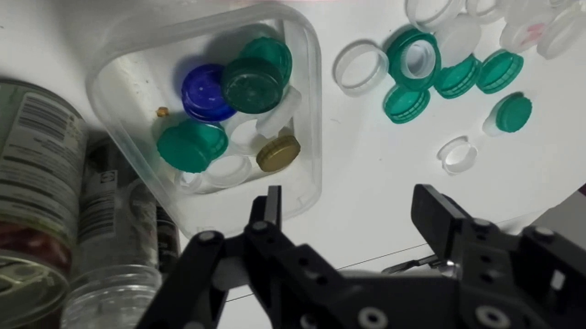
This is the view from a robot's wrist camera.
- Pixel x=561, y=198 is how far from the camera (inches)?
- Approx. 26.8 inches
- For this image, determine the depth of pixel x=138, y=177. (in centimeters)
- Approx. 21.0 centimeters
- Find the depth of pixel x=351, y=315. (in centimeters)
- Approx. 7.1 centimeters
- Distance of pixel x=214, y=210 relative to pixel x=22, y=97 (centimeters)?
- Approx. 18.5 centimeters
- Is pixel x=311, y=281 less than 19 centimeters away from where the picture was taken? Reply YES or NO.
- YES
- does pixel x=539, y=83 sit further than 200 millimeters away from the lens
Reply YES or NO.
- YES
